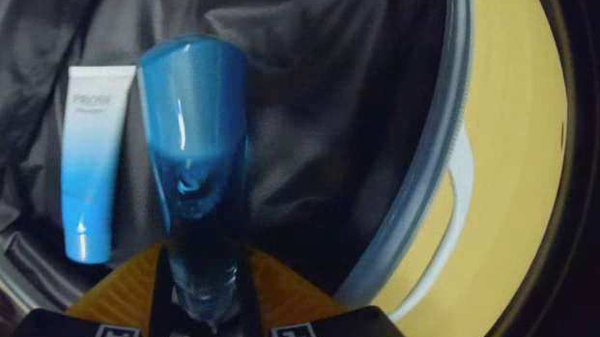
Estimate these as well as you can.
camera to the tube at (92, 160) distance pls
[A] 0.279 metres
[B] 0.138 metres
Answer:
[B] 0.138 metres
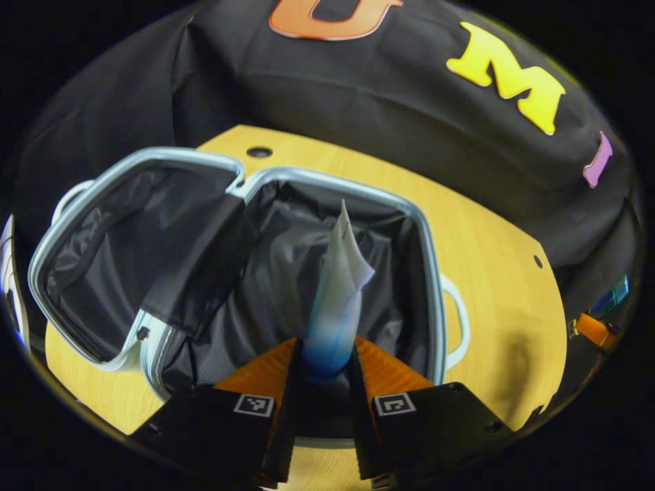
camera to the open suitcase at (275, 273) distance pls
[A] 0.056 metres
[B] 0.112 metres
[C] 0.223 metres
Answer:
[C] 0.223 metres
